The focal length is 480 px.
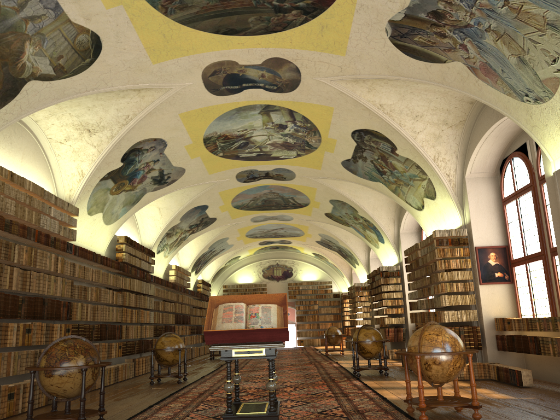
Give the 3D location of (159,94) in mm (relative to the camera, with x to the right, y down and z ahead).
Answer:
(-2963, -3094, 11967)

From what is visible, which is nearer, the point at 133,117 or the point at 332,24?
the point at 332,24

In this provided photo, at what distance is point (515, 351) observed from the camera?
11269 millimetres

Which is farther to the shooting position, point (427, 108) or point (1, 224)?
point (427, 108)

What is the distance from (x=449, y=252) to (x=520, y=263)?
1.71 meters

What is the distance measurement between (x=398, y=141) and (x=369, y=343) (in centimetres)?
574

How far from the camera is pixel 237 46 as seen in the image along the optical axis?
1063 centimetres

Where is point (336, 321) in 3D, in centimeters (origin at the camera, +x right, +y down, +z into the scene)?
(438, 787, 3756)

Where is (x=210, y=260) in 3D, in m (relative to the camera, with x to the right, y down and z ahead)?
(-4.62, 2.68, 32.15)

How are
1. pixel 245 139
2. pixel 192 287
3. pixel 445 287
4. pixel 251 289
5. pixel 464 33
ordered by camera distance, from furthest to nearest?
pixel 251 289 > pixel 192 287 > pixel 245 139 > pixel 445 287 > pixel 464 33

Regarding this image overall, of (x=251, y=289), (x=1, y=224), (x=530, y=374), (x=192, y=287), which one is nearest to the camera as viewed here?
(x=1, y=224)

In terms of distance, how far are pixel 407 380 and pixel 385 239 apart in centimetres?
1399

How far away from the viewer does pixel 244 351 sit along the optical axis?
728 centimetres

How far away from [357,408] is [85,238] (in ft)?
33.2

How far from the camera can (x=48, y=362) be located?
24.2 feet

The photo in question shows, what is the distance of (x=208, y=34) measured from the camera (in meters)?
10.1

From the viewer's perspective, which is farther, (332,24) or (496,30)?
(332,24)

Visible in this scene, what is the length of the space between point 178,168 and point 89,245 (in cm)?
381

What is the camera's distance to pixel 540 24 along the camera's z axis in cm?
732

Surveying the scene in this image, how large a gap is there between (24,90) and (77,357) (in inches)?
208

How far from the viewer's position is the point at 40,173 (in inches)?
494

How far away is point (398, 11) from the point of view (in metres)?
8.76

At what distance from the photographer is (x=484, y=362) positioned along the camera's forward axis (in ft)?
40.7
